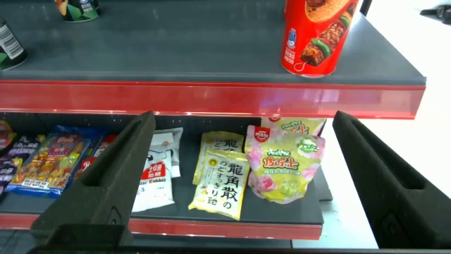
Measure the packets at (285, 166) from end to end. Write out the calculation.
True size ~ 16.3 cm
Edge pixels: (247, 158), (315, 173)
Apparent size = sqrt((315 - 247)**2 + (173 - 158)**2) = 70 px
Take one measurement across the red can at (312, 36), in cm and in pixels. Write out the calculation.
True size ~ 6.2 cm
Edge pixels: (285, 34), (345, 39)
Apparent size = sqrt((345 - 285)**2 + (39 - 34)**2) = 60 px
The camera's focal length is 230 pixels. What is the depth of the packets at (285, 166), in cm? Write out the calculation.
Distance = focal length * true size / apparent size = 230 * 16.3 / 70 = 53.6 cm
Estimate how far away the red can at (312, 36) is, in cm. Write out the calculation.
Distance = focal length * true size / apparent size = 230 * 6.2 / 60 = 23.8 cm
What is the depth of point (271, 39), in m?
0.332
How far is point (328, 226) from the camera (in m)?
1.080
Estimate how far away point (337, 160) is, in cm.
128.9
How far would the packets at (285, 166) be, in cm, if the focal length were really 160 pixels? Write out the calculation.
Distance = focal length * true size / apparent size = 160 * 16.3 / 70 = 37.3 cm
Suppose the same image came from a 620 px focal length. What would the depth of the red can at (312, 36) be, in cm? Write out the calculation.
Distance = focal length * true size / apparent size = 620 * 6.2 / 60 = 64.1 cm
